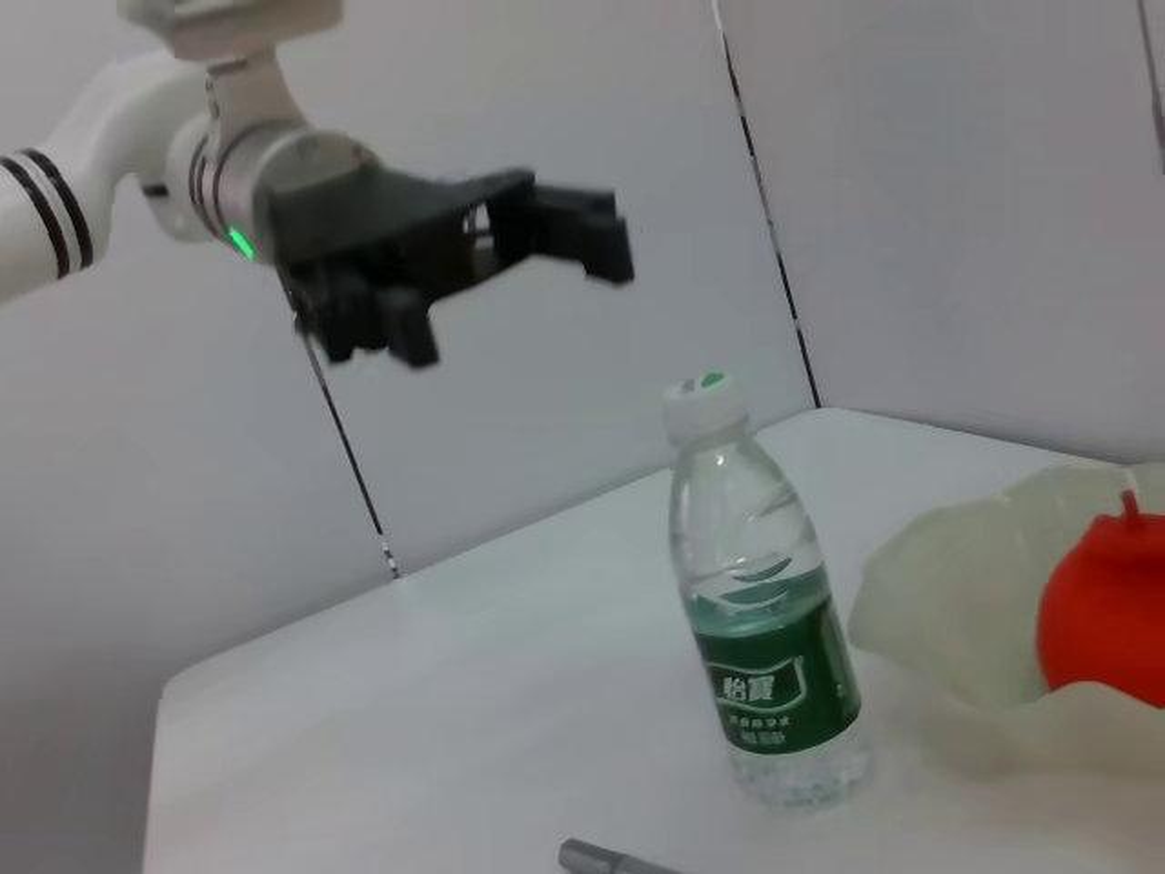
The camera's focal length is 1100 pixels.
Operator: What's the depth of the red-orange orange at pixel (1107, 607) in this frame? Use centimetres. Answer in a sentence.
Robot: The red-orange orange at pixel (1107, 607) appears at a camera distance of 43.4cm.
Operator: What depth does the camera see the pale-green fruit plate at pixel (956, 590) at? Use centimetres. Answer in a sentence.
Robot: The pale-green fruit plate at pixel (956, 590) sits 52.2cm from the camera.
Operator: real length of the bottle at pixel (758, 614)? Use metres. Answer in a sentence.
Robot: In real life, the bottle at pixel (758, 614) is about 0.181m long.
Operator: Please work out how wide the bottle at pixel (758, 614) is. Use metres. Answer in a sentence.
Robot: The span of the bottle at pixel (758, 614) from edge to edge is 0.058m.
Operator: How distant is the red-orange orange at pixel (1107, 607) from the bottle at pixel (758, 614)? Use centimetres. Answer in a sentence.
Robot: The actual distance between the bottle at pixel (758, 614) and the red-orange orange at pixel (1107, 607) is close to 13.7cm.
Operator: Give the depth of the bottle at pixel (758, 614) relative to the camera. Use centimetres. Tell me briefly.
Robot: The bottle at pixel (758, 614) is at a depth of 42.6cm.
